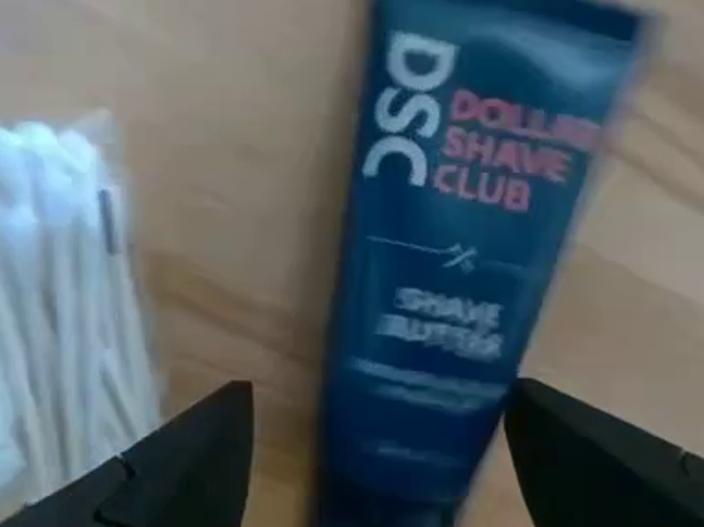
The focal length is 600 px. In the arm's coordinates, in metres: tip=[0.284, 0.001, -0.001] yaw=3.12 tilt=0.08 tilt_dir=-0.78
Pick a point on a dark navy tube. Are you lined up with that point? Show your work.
Dark navy tube: pixel (469, 280)
Spot straight below the gripper: (391, 398)
Gap right in the picture ~ 0.009 m
Gap up in the picture ~ 0.026 m
Picture right, in the arm's axes = (cos(yaw), sin(yaw)) = (cos(3.12), sin(3.12)) = (-1.000, 0.022)
Picture up, in the arm's axes = (-sin(yaw), cos(yaw)) = (-0.022, -1.000)
Move = gap right * picture right + gap up * picture up = 0.009 * (-1.000, 0.022) + 0.026 * (-0.022, -1.000) = (-0.010, -0.026) m
New position = tip + move = (0.284, 0.001) + (-0.010, -0.026) = (0.274, -0.025) m
Length of the move = sqrt((-0.010)**2 + (-0.026)**2) = 0.028 m
Lined up (within 0.02 m)? 0.028 >= 0.02, so no
